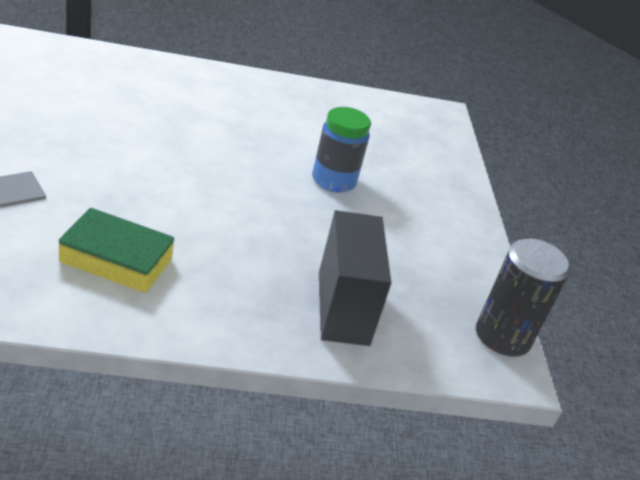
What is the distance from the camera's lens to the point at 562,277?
815 mm

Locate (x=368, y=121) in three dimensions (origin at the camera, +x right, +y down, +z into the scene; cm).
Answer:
(6.2, -15.2, 102.5)

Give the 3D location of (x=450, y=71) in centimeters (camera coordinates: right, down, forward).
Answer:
(56.0, -72.3, 343.4)

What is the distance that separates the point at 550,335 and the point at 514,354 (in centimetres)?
141.9

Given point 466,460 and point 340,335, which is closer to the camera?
point 340,335

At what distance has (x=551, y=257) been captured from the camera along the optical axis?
0.833m

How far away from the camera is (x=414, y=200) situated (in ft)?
3.568

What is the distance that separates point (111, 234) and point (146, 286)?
0.072m

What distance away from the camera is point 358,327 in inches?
32.87

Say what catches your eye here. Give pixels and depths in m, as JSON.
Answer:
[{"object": "box", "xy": [353, 278], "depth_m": 0.792}, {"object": "sponge", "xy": [116, 249], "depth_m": 0.847}]

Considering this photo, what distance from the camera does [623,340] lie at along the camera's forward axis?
7.434 ft

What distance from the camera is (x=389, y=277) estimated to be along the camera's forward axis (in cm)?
80.2

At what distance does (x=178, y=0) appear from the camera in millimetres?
3457

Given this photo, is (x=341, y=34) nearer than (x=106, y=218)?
No

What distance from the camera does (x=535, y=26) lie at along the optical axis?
404.8 centimetres

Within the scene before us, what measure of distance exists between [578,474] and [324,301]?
1261 mm

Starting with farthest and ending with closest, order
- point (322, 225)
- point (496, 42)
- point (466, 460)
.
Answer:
point (496, 42)
point (466, 460)
point (322, 225)

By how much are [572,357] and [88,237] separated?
1644mm
